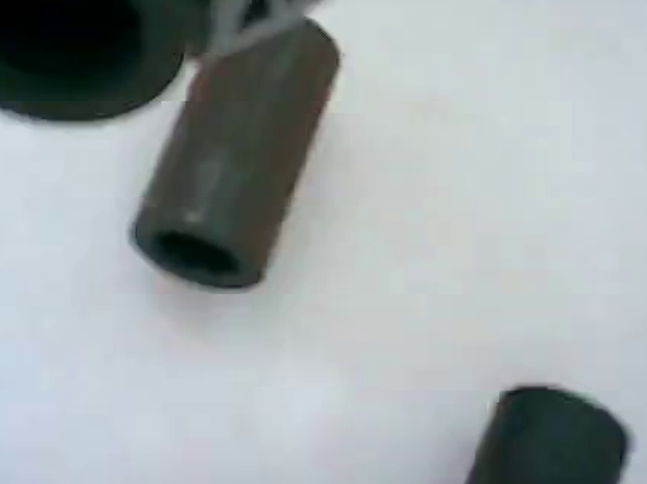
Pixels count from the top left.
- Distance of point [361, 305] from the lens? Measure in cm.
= 22.8
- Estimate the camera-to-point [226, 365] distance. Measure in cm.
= 24.0
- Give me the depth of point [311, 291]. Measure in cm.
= 22.8
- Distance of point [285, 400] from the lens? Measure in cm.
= 24.2
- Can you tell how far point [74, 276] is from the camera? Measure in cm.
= 23.4
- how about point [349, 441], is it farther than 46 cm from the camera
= no
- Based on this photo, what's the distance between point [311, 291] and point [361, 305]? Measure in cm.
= 1.7
